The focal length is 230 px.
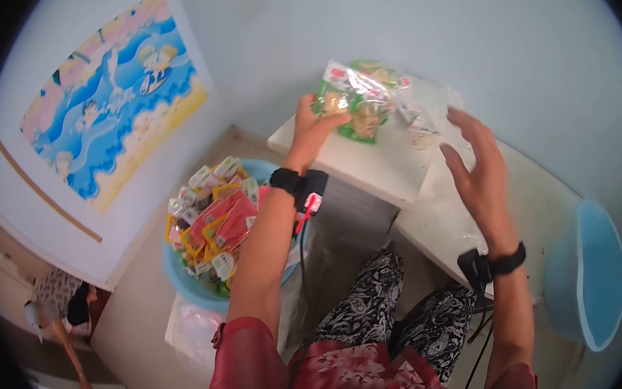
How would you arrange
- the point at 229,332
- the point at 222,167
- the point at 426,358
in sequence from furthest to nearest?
the point at 222,167 → the point at 426,358 → the point at 229,332

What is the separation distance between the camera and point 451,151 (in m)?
0.254

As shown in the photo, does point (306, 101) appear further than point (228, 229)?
No

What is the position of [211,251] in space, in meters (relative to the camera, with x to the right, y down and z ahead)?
(-0.267, 0.150, 0.547)

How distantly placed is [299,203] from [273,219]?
49 mm

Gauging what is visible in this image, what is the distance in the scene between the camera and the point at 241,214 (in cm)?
56.4

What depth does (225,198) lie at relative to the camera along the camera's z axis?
0.593 metres

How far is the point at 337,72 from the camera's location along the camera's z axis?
36.5cm

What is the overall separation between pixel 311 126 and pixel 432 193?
30.5cm

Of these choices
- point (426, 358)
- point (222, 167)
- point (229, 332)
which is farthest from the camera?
point (222, 167)

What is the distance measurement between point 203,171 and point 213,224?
0.667 ft

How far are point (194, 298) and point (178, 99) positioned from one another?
3.894ft

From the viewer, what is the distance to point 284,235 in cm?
32.8

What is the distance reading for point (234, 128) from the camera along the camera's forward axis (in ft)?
5.342

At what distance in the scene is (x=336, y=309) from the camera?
0.541 m

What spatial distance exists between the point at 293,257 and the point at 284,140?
257mm

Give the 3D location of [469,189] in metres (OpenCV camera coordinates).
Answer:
(0.190, -0.007, 0.224)

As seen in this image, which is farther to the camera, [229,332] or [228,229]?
[228,229]

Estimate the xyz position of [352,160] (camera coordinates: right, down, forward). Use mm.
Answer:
(77, -65, 416)

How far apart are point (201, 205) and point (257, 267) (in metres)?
0.434

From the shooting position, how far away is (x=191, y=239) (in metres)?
0.574

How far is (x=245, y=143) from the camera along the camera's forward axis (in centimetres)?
180.8

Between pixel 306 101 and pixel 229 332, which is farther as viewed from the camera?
pixel 306 101
